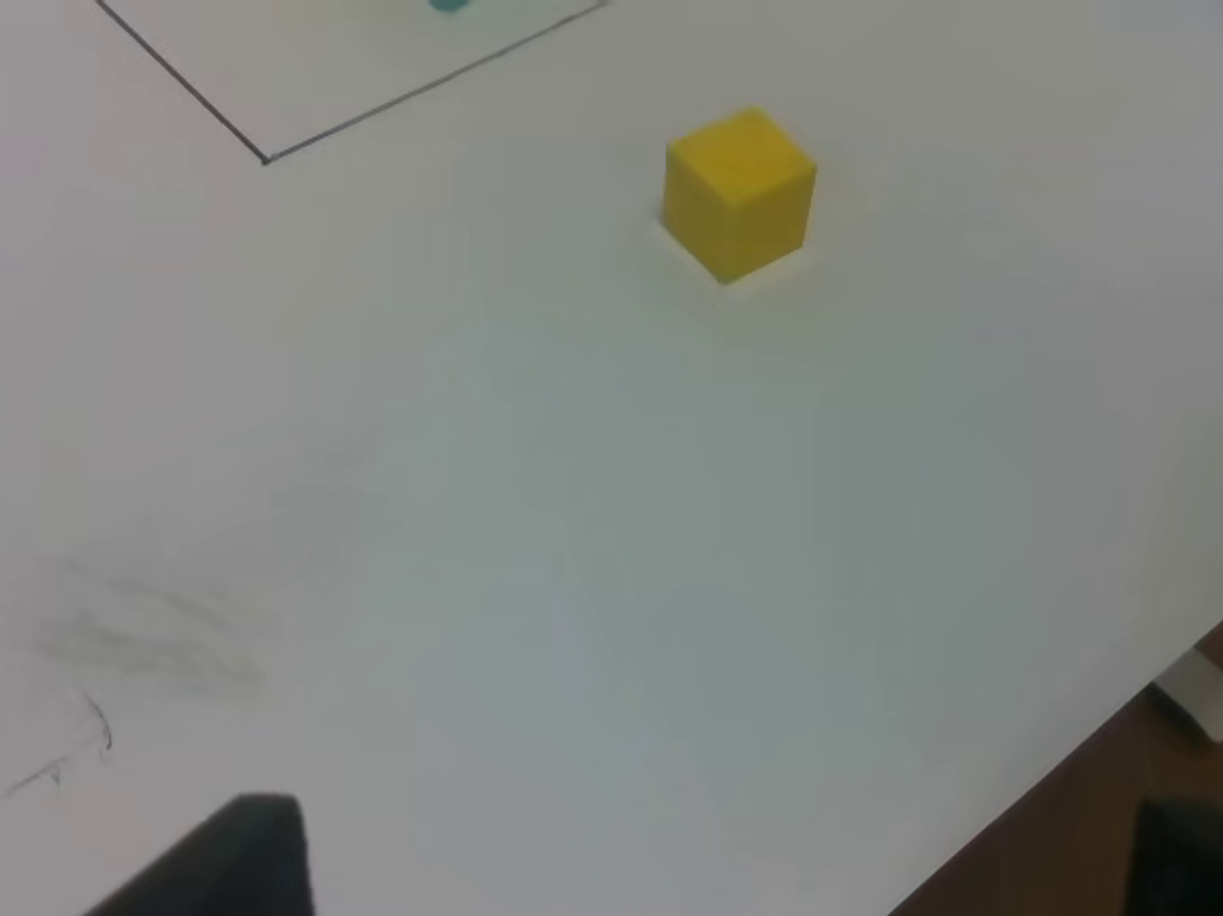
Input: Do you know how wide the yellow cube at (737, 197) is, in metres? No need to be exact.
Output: 0.06 m.
